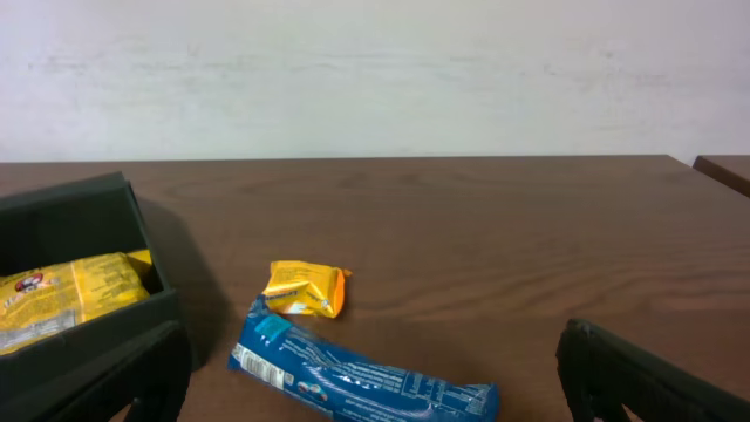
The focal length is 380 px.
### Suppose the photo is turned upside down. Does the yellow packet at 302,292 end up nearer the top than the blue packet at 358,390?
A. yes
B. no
B

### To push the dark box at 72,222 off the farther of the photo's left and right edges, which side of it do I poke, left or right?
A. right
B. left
B

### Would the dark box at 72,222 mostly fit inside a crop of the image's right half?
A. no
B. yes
A

